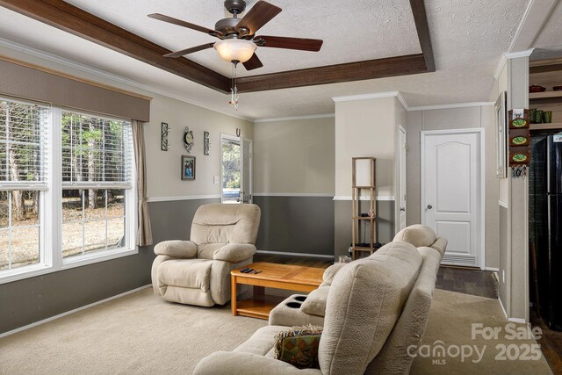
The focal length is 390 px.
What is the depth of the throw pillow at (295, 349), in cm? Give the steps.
Edge pixels: (273, 346), (318, 346)
Actual size ~ 17.6 cm
Apparent size = 318 - 273 = 45 px
Distance from the camera = focal length * actual size / apparent size = 390 * 17.6 / 45 = 152.5 cm
